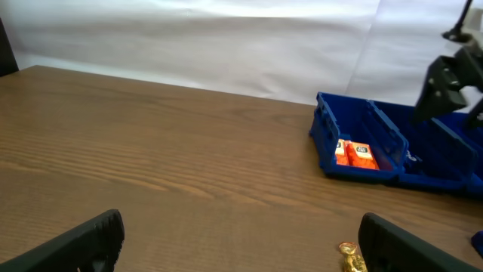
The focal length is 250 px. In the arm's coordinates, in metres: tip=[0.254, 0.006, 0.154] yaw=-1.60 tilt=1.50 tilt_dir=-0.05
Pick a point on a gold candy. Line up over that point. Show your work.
Gold candy: at (351, 258)
Going straight down, the gripper lands: below the image
Offset right in the image: about 0.138 m
Offset up in the image: about 0.098 m
Image right, in the arm's axes = (cos(yaw), sin(yaw)) = (cos(-1.60), sin(-1.60)) = (-0.029, -1.000)
Image up, in the arm's axes = (-sin(yaw), cos(yaw)) = (1.000, -0.029)
Move = offset right * image right + offset up * image up = 0.138 * (-0.029, -1.000) + 0.098 * (1.000, -0.029) = (0.094, -0.141) m
Target = tip + move = (0.254, 0.006) + (0.094, -0.141) = (0.348, -0.135) m
Length of the move = sqrt(0.094^2 + (-0.141)^2) = 0.169 m
Lined up to begin with (within 0.02 m)? 0.169 >= 0.02, so no
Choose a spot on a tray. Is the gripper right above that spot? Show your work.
Tray: at (377, 170)
Going straight down, the gripper lands: below the image
Offset right in the image: about 0.212 m
Offset up in the image: about 0.227 m
Image right, in the arm's axes = (cos(yaw), sin(yaw)) = (cos(-1.60), sin(-1.60)) = (-0.029, -1.000)
Image up, in the arm's axes = (-sin(yaw), cos(yaw)) = (1.000, -0.029)
Move = offset right * image right + offset up * image up = 0.212 * (-0.029, -1.000) + 0.227 * (1.000, -0.029) = (0.221, -0.219) m
Target = tip + move = (0.254, 0.006) + (0.221, -0.219) = (0.475, -0.213) m
Length of the move = sqrt(0.221^2 + (-0.219)^2) = 0.311 m
Lined up (within 0.02 m)? 0.311 >= 0.02, so no
